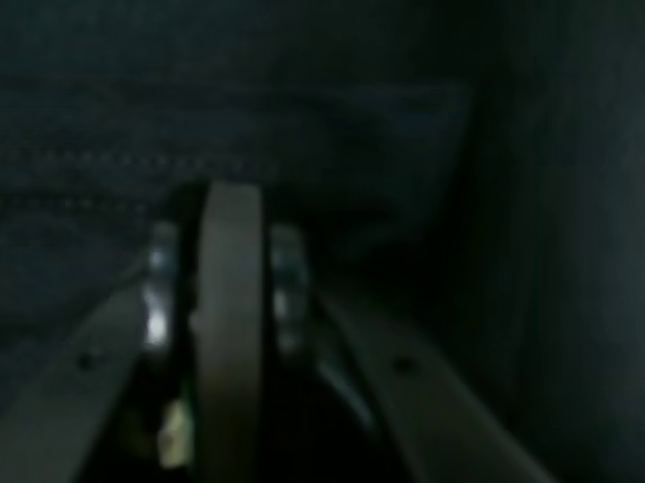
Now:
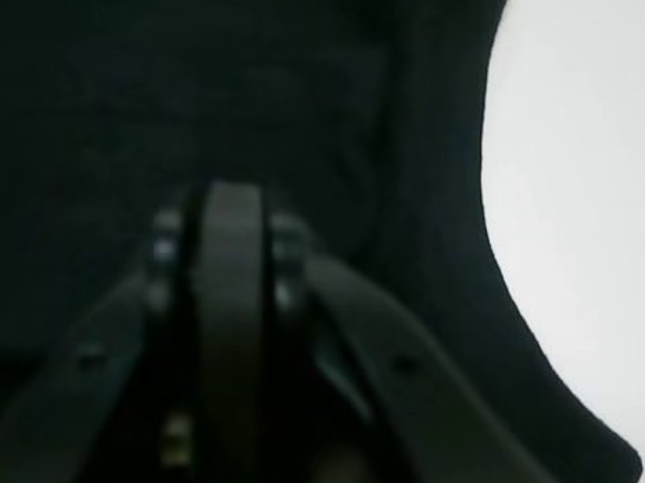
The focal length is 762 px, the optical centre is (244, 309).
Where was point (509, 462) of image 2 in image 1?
on the gripper
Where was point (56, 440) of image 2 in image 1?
on the gripper
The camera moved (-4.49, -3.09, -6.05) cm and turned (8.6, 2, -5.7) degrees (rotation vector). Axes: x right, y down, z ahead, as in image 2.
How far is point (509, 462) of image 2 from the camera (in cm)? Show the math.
Match in image 1: it moves with the camera, so can't triangulate
Depth by eye ~ 7.1 cm
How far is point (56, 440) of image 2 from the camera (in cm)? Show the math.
Match in image 1: it moves with the camera, so can't triangulate
Depth by eye ~ 7.4 cm
